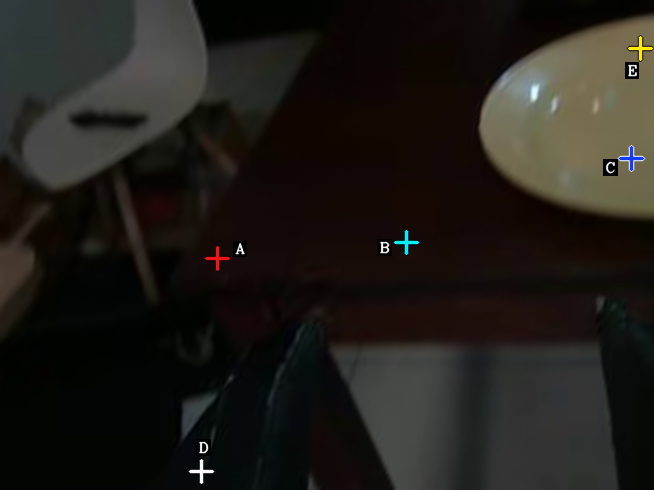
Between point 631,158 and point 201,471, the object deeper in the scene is point 631,158.
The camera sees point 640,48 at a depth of 17 inches.
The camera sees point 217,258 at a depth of 17 inches.
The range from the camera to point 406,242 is 15 inches.
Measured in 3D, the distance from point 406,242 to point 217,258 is 4 inches.
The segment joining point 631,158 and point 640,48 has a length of 5 inches.
